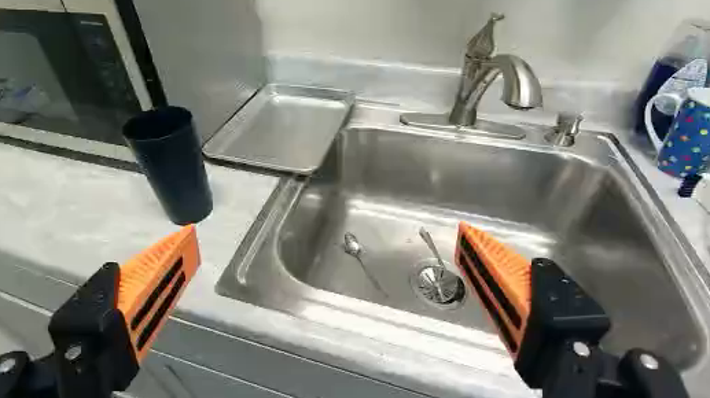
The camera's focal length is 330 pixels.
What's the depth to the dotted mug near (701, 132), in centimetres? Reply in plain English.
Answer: The dotted mug near (701, 132) appears at a camera distance of 51.6 centimetres.
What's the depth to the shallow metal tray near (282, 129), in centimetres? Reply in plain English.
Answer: The shallow metal tray near (282, 129) appears at a camera distance of 72.3 centimetres.
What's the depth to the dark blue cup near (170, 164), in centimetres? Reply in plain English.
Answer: The dark blue cup near (170, 164) appears at a camera distance of 43.5 centimetres.
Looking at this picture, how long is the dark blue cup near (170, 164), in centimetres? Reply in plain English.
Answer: The length of the dark blue cup near (170, 164) is about 18.0 centimetres.
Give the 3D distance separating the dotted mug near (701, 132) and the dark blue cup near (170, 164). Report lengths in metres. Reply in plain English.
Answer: The dotted mug near (701, 132) and the dark blue cup near (170, 164) are 0.823 metres apart.
